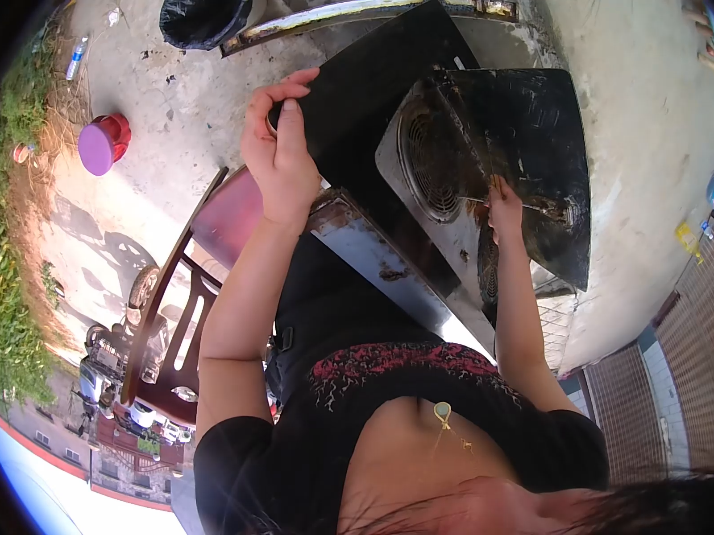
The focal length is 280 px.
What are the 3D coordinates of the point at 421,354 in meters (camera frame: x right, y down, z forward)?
(0.062, 0.084, 0.250)

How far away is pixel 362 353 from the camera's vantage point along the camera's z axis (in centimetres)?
25.3

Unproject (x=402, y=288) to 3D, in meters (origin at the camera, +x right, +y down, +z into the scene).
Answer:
(0.055, 0.025, 0.329)

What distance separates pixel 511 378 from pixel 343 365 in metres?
0.264

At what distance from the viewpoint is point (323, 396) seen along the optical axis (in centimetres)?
20.3

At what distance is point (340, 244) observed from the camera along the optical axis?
28.1 centimetres

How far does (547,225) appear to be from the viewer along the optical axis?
53.2 cm

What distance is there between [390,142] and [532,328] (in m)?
0.352

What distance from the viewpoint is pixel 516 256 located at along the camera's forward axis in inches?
14.77

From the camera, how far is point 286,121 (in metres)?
0.176

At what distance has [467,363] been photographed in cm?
24.3

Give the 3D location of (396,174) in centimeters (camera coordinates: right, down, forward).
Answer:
(5.7, -13.7, 38.4)

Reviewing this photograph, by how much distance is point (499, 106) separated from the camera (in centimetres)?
35.9

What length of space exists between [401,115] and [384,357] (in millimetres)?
359

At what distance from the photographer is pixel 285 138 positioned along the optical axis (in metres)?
0.176

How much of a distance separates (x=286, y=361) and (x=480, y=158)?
24.20 inches

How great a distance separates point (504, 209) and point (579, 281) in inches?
16.21

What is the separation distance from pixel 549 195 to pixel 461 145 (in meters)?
0.227
